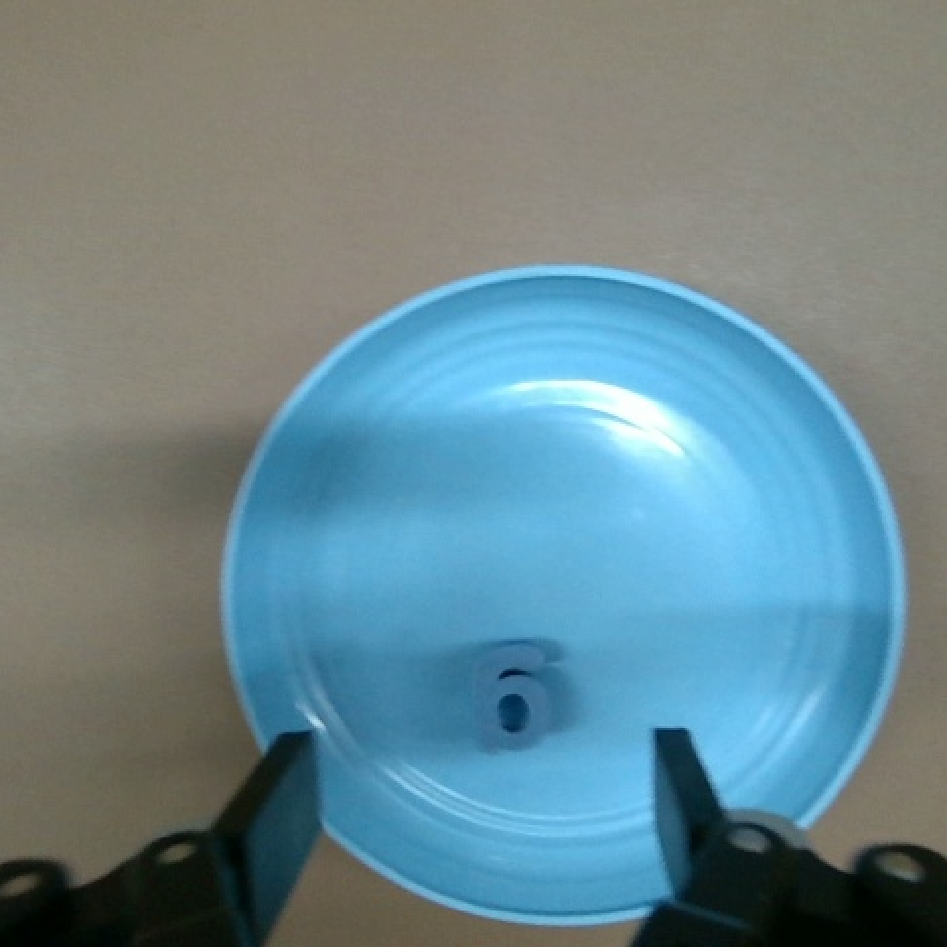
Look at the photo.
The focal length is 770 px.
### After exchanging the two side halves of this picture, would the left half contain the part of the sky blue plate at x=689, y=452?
yes

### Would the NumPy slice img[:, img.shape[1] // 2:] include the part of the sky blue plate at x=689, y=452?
yes

